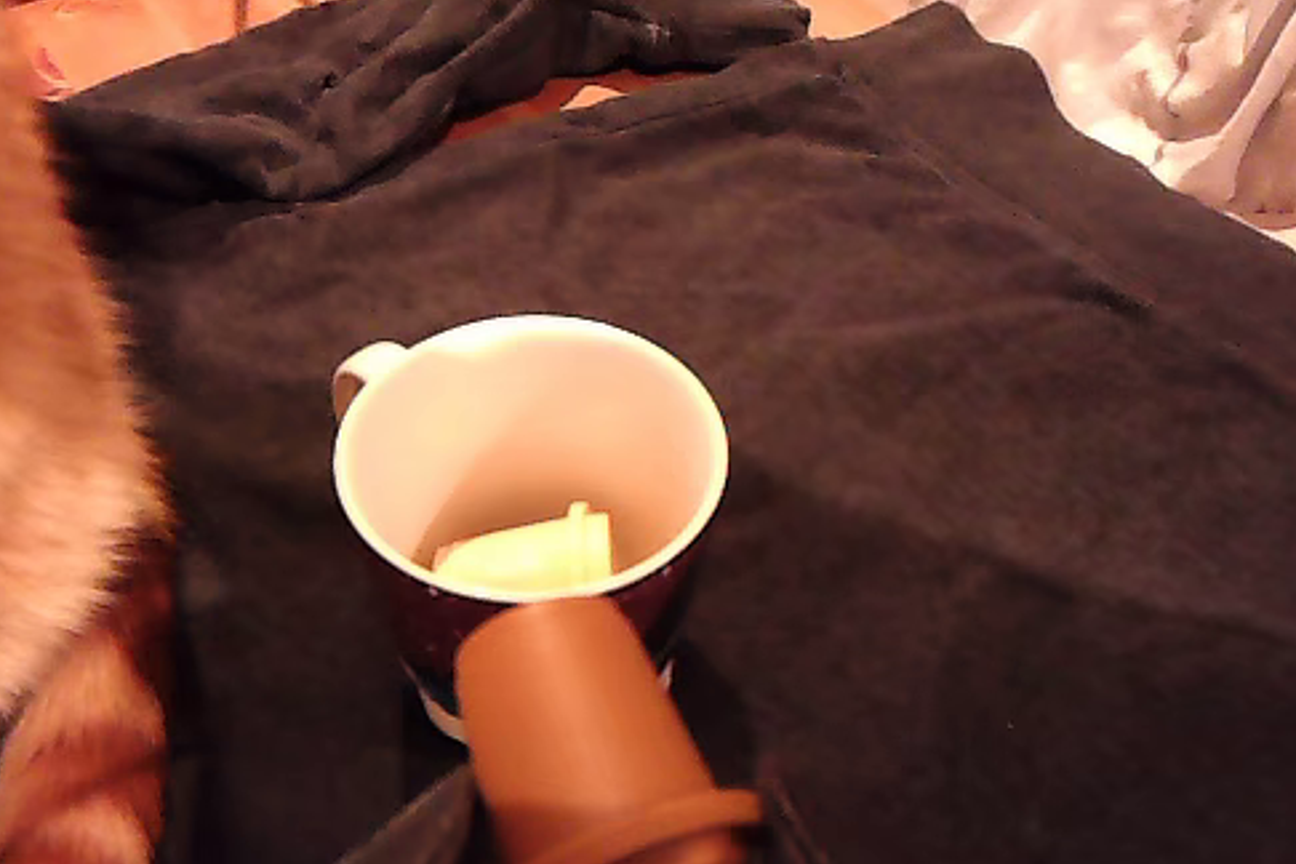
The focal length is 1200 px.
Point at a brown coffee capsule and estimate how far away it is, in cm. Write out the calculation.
Pixel: (617, 828)
Edges: (482, 799), (711, 777)
Size in pixels = sqrt((711 - 482)**2 + (799 - 777)**2) = 230 px
True size ~ 2.3 cm
Depth = focal length * true size / size in pixels = 1200 * 2.3 / 230 = 12.0 cm
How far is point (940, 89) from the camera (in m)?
0.455
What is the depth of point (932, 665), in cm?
30.5
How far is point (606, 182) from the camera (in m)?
0.432
